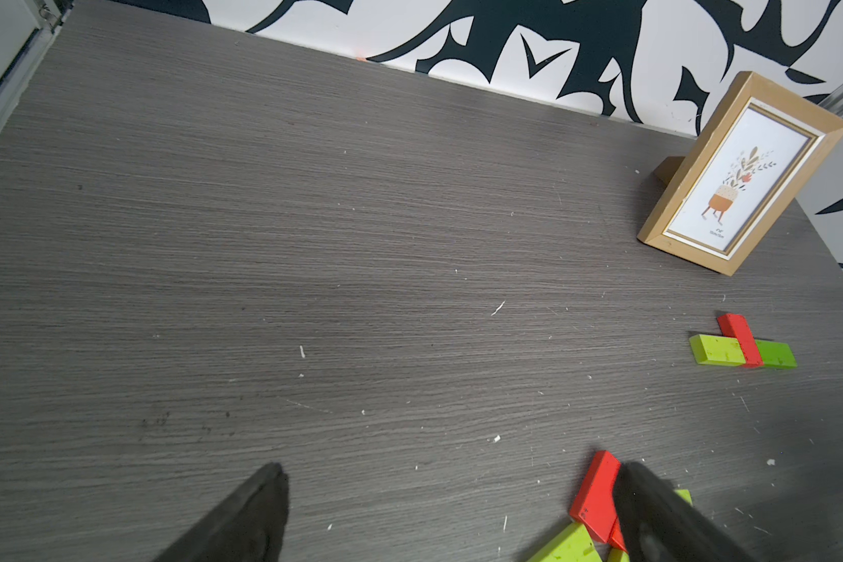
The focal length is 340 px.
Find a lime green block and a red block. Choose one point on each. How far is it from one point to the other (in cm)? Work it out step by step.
Lime green block: at (716, 350), depth ≈ 39.2 cm
Red block: at (594, 510), depth ≈ 27.4 cm
Offset in the image plane ≈ 21.7 cm
Depth offset = 39.2 - 27.4 = 11.8 cm
Total distance = √(offset in the image plane² + depth offset²) = √(21.7² + 11.8²) = 24.7 cm
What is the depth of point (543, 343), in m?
0.347
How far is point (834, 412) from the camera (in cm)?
42.5
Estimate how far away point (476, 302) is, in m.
0.346
